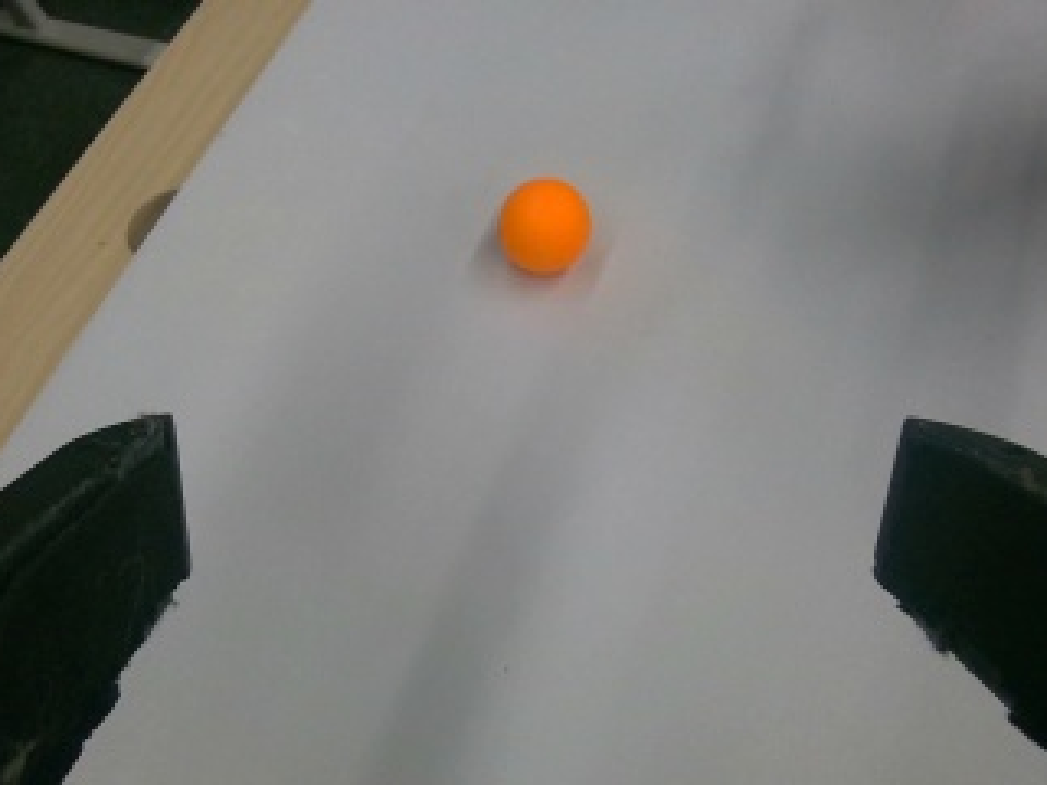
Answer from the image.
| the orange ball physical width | 0.039m |
